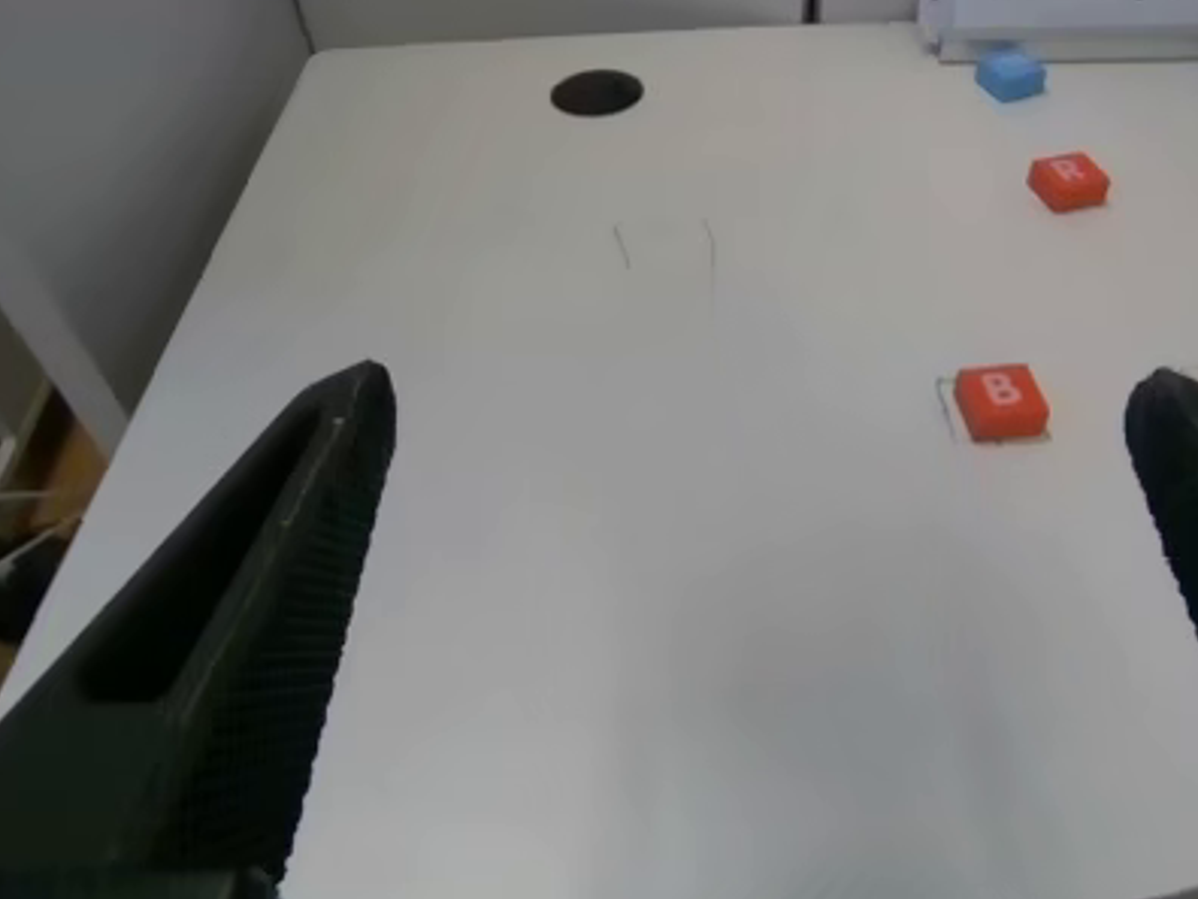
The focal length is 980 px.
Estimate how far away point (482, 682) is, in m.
0.337
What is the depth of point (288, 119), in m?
0.611
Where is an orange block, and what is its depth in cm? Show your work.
Pixel: (1002, 401)
Edge pixels: (959, 408), (1046, 397)
Size in the image = sqrt((1046 - 959)^2 + (408 - 397)^2) = 88 px
Physical size: about 3.6 cm
Depth = focal length * physical size / size in the image = 980 * 3.6 / 88 = 40.1 cm
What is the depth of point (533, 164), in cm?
56.3
